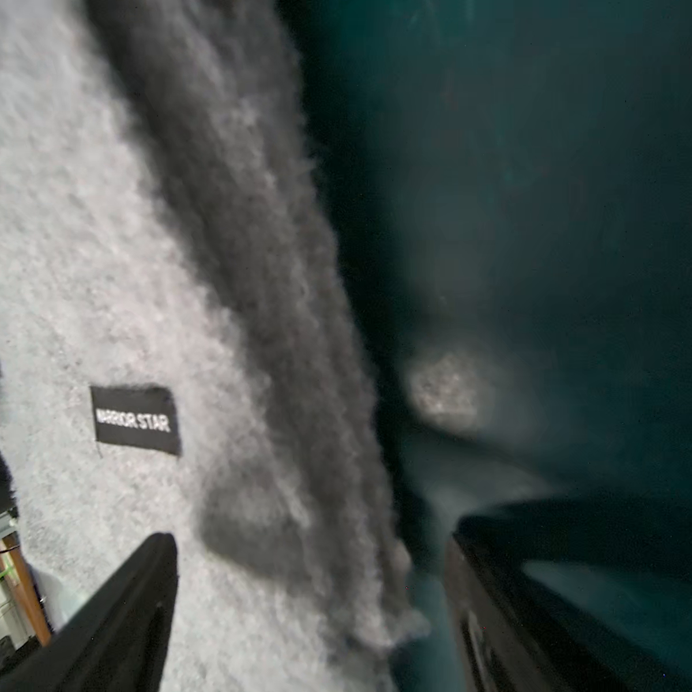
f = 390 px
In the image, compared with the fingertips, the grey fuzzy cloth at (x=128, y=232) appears higher.
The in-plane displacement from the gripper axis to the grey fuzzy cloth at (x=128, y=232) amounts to 35mm to the left and 73mm up.
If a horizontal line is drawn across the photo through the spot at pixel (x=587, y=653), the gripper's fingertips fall above it.
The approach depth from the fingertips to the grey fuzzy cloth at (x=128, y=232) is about 10mm.
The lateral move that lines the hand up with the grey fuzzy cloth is 35mm to the left.
